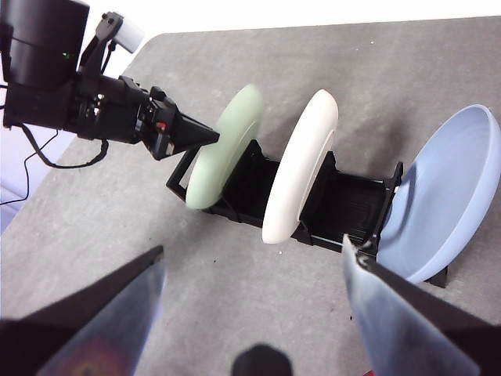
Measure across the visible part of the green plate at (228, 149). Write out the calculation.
Physical size ≈ 18.1 cm
Edges: (190, 207), (259, 90)
Size in the image = √((259 - 190)² + (207 - 90)²) = 136 px
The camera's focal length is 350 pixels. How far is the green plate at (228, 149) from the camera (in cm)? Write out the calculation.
Distance from the camera = focal length · physical size / size in the image = 350 · 18.1 / 136 = 46.6 cm
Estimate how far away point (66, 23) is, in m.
0.29
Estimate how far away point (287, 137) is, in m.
0.61
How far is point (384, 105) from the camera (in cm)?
56.4
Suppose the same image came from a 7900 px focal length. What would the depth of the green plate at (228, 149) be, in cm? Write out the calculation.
Distance from the camera = focal length · physical size / size in the image = 7900 · 18.1 / 136 = 1051.4 cm
